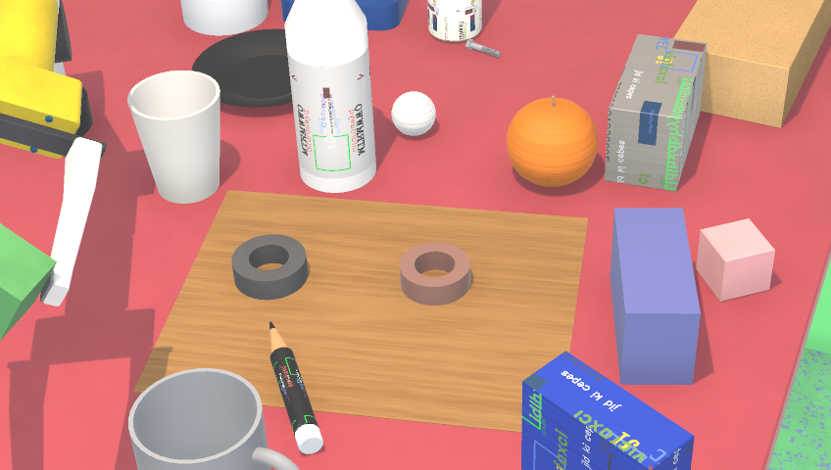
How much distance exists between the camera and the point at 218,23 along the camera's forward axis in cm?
144.6

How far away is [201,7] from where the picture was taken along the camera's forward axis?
1438mm

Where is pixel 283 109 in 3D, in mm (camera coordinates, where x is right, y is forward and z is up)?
(-123, 1343, 118)

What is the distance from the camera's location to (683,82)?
1.214m

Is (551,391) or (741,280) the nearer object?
(551,391)

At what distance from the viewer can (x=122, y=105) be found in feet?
4.456

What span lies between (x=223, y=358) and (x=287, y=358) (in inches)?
2.26

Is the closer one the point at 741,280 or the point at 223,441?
the point at 223,441

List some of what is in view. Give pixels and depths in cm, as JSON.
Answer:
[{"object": "cup", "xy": [180, 139], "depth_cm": 118.1}, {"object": "block", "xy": [654, 297], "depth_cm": 100.9}]

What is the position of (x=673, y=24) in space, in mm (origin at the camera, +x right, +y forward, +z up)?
(258, 1438, 210)

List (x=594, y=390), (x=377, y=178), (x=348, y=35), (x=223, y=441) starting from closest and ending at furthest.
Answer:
1. (x=594, y=390)
2. (x=223, y=441)
3. (x=348, y=35)
4. (x=377, y=178)

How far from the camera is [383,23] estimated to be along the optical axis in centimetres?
144.5

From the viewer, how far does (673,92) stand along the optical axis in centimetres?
120.3

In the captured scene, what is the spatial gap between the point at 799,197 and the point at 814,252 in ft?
0.241

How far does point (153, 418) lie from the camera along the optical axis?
0.923 metres

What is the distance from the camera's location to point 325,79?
1165mm

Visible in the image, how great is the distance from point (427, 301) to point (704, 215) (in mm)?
252

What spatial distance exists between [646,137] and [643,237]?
15.8 centimetres
